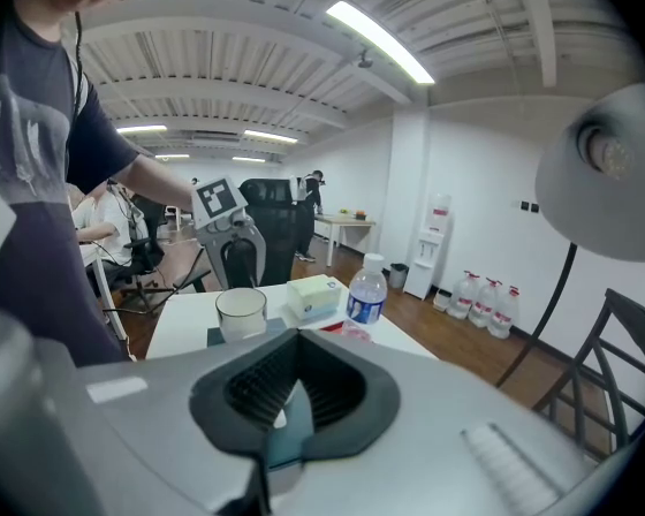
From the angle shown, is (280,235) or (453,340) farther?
(453,340)

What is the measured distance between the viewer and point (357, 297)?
283 millimetres

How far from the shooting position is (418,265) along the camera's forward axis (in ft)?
6.887

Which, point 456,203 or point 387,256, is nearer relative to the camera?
point 456,203

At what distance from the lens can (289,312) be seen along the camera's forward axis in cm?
47.9

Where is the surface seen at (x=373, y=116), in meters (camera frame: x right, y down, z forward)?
(1.017, -2.579, 2.609)

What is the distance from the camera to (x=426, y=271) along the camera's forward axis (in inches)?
80.40

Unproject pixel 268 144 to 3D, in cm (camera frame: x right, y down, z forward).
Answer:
(-158.7, -347.6, 451.3)

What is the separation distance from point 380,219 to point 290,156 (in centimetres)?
381.9

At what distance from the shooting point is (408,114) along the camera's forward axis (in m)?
1.982

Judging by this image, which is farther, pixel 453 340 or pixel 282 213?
pixel 453 340

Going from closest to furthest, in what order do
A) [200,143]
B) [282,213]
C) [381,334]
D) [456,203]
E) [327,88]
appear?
1. [381,334]
2. [282,213]
3. [456,203]
4. [327,88]
5. [200,143]

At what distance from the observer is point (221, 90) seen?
172.0 centimetres

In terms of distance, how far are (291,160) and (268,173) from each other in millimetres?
854

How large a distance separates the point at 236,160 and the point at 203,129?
177.2 cm

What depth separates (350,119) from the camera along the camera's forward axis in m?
3.026

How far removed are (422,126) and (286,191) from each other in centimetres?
234.2

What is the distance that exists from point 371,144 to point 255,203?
2.882 metres

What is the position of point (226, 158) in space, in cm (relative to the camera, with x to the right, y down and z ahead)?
(-292.5, -306.8, 435.6)

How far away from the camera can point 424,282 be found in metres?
2.083

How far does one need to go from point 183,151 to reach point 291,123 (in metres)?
3.410

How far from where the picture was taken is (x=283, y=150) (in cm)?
480.7

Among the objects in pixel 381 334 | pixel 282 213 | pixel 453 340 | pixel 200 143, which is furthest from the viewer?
pixel 200 143
